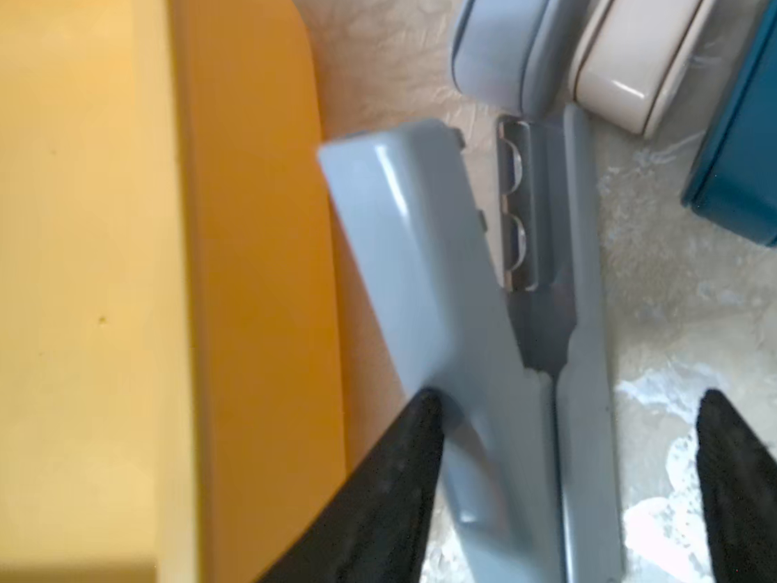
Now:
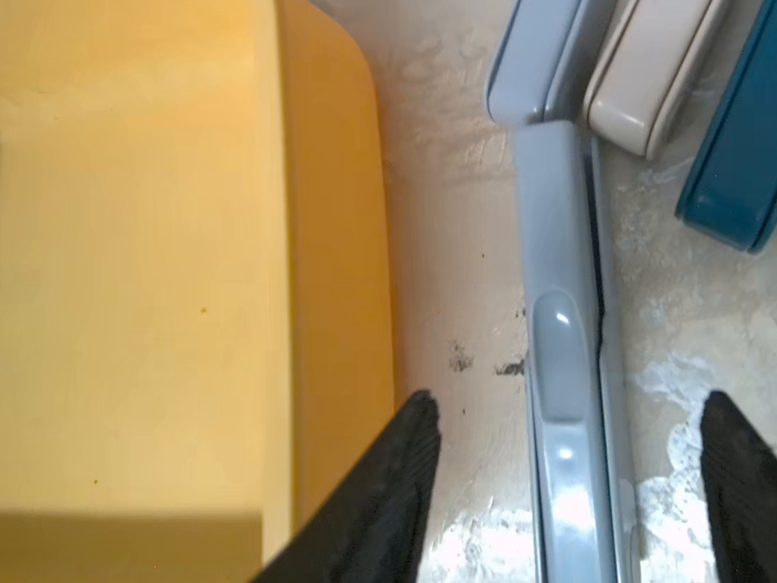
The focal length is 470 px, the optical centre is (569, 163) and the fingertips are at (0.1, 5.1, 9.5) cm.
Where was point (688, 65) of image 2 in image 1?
[698, 25]
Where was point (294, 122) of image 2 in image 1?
[194, 88]
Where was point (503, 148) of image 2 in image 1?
[471, 123]
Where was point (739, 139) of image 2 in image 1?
[763, 113]
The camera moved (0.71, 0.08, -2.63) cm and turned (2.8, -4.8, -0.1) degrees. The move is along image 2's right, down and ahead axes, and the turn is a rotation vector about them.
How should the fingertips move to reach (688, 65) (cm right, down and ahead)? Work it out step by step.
Match in image 1: (698, 25)
Lens distortion: small
Without the rotation = (698, 25) rotated by (-2.8, 4.8, 0.1) degrees = (740, 47)
Shift in x = 740 − 688 = 52 px
Pixels from centre = 740 − 569 = 171 px
Depth = (focal length × move right − pixels from centre × move ahead) / shift = (470 × 0.71 − 171 × (-2.63)) / 52 = (333.7 − (-449.73)) / 52 = 783.43 / 52 = 15.1 cm
Right of the camera ≈ 3.8 cm
Down from the camera ≈ -3.0 cm
Offset = (right, down, depth) − fingertips = (3.8, -3.0, 15.1) − (0.1, 5.1, 9.5) = (3.7, -8.1, 5.6) cm
If I closed now, would that point be between the fingertips? no
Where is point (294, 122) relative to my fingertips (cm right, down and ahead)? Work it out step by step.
Match in image 1: (194, 88)
Lens distortion: small
Without the rotation = (194, 88) rotated by (-2.8, 4.8, 0.1) degrees = (257, 115)
Shift in x = 257 − 294 = -37 px
Pixels from centre = 257 − 569 = -312 px
Depth = (focal length × move right − pixels from centre × move ahead) / shift = (470 × 0.71 − (-312) × (-2.63)) / (-37) = (333.7 − 820.56) / (-37) = -486.86 / (-37) = 13.2 cm
Right of the camera = (x − centre x) × depth / focal length = (294 − 569) × 13.2 / 470 = -7.7 cm
Down from the camera = (y − centre y) × depth / focal length = (122 − 163) × 13.2 / 470 = -1.2 cm
Offset = (right, down, depth) − fingertips = (-7.7, -1.2, 13.2) − (0.1, 5.1, 9.5) = (-7.8, -6.3, 3.7) cm
If I closed now, would that point be between the fingertips? no
